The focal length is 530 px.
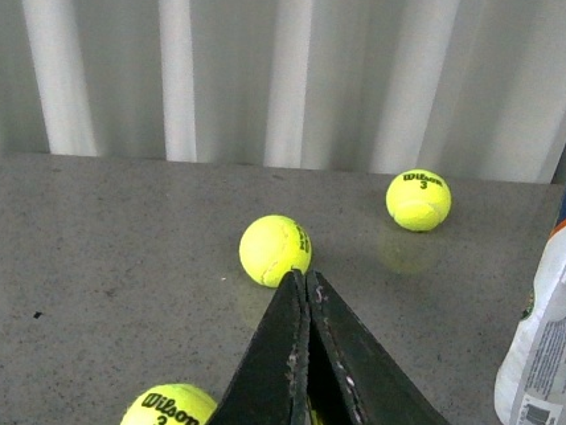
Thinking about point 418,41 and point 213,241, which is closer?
point 213,241

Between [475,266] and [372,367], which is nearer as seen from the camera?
[372,367]

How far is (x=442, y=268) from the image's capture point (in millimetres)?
561

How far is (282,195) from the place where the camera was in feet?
2.128

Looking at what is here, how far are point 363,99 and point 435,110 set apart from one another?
90 mm

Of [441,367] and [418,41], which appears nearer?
[441,367]

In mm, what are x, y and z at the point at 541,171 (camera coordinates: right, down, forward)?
(342, -55, 719)

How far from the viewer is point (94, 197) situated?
602 mm

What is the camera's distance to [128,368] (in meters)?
0.411

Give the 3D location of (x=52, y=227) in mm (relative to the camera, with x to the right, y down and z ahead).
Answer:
(-247, 16, 550)

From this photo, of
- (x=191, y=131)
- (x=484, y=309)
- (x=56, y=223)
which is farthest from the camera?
(x=191, y=131)

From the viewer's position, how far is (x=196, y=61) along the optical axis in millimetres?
609

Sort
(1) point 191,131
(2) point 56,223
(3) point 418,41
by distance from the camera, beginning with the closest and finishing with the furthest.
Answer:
(2) point 56,223 < (3) point 418,41 < (1) point 191,131

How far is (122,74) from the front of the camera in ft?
2.132

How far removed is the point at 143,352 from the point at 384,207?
346mm

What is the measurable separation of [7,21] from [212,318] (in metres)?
0.441

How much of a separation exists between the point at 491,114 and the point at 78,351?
1.858 feet

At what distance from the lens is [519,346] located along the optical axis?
365 millimetres

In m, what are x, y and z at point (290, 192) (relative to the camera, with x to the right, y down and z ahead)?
(0.008, -0.025, 0.657)

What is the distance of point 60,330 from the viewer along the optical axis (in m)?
0.435

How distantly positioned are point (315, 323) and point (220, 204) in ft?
1.774

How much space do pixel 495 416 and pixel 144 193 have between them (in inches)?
16.60

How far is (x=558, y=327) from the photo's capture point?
1.120 feet
